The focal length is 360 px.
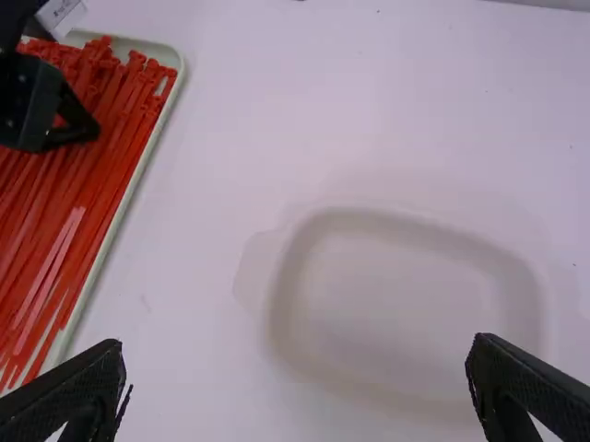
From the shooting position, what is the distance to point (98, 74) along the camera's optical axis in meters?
0.370

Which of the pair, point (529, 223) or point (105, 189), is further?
point (105, 189)

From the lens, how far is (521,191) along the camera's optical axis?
30.5 cm

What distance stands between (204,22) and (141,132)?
0.150 m

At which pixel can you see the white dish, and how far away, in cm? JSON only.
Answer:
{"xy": [406, 296], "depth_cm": 28.6}

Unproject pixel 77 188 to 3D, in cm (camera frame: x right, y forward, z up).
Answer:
(-20.2, 33.2, 3.4)

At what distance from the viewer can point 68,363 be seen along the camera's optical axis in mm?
77

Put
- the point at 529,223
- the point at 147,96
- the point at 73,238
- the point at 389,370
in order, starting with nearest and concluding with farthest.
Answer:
the point at 389,370 < the point at 529,223 < the point at 73,238 < the point at 147,96

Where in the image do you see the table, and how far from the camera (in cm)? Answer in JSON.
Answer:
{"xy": [369, 92], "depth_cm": 34.8}

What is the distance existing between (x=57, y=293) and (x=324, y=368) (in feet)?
0.763

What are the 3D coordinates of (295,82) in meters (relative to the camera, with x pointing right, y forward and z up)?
(-0.001, 0.359, 0.142)

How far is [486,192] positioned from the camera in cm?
30.7

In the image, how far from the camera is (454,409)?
25.9 cm

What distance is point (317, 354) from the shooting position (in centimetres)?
27.9

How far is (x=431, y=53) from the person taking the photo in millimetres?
356

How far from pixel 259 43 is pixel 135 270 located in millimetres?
260

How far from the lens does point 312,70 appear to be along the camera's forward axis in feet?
1.187

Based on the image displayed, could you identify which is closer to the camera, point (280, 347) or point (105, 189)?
point (280, 347)

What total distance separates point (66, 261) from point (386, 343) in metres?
0.278
